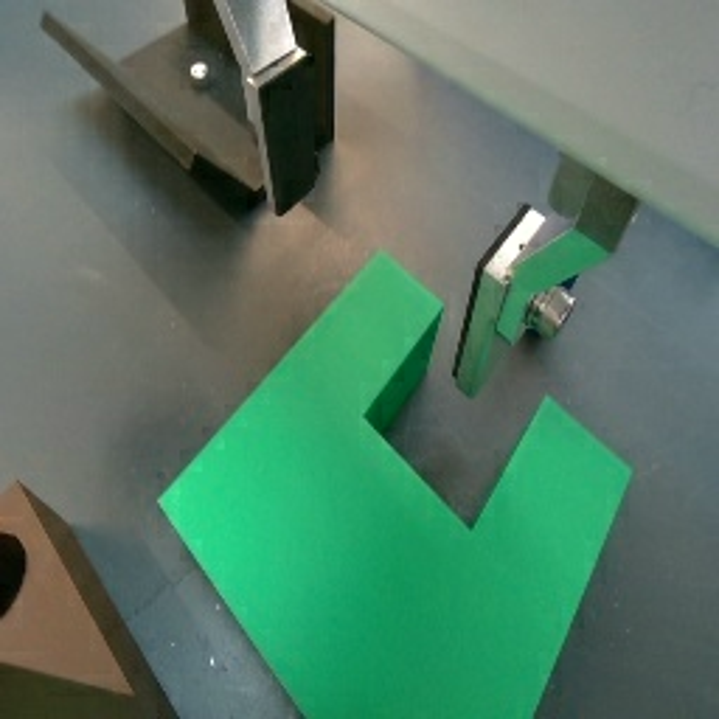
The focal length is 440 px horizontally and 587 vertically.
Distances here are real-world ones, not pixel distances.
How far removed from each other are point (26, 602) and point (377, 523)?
3.60 inches

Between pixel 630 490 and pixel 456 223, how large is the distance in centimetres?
11.5

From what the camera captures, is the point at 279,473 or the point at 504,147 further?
the point at 504,147

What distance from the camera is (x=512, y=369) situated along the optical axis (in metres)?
0.18

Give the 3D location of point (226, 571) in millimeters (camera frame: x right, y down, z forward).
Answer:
(-33, 42, 115)

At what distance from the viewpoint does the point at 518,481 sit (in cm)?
12.9

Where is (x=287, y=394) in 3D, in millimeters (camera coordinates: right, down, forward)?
(-20, 8, 139)

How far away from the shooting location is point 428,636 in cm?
11.1

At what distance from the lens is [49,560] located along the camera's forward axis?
115 millimetres

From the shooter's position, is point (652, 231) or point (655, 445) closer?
point (655, 445)

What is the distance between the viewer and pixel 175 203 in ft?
0.70

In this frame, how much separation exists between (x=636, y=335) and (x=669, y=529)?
0.07m

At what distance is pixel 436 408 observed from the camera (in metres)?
0.17

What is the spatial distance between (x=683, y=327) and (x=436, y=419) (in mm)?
122

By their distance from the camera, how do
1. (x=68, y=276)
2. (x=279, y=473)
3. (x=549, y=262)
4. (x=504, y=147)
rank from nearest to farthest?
(x=549, y=262), (x=279, y=473), (x=68, y=276), (x=504, y=147)

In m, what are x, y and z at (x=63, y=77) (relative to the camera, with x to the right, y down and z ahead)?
(-0.170, -0.124, 0.255)

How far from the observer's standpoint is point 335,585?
11.5 centimetres

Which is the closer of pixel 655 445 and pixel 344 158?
pixel 655 445

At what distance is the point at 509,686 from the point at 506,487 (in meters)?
0.04

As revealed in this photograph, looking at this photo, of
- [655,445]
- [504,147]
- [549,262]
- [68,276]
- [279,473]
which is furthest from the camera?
[504,147]

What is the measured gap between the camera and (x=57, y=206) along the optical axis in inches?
8.31

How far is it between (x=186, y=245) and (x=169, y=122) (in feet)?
0.13

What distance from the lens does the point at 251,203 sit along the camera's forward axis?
0.22 metres
